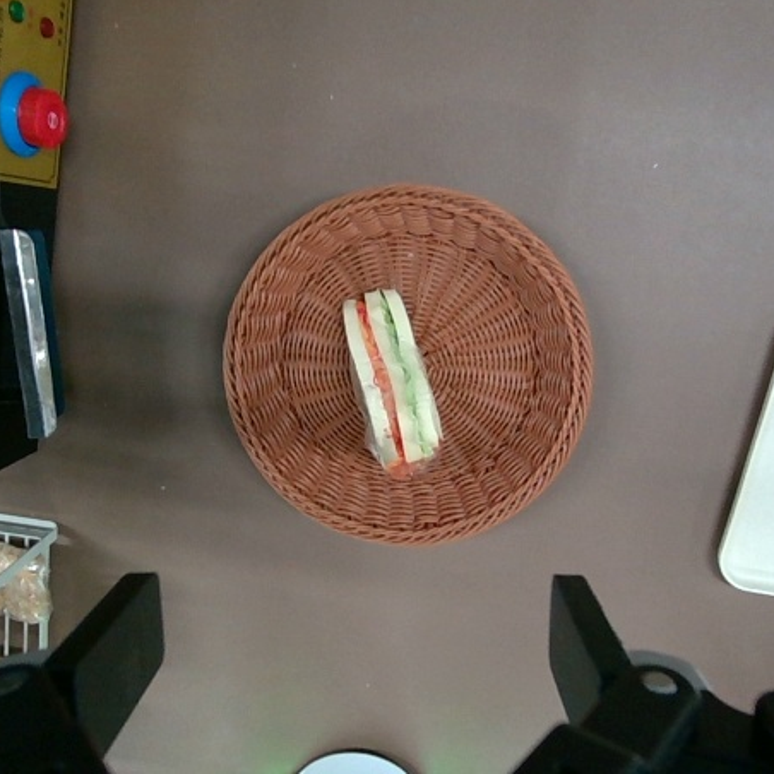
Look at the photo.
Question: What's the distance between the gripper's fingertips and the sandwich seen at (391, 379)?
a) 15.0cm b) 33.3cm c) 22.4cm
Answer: b) 33.3cm

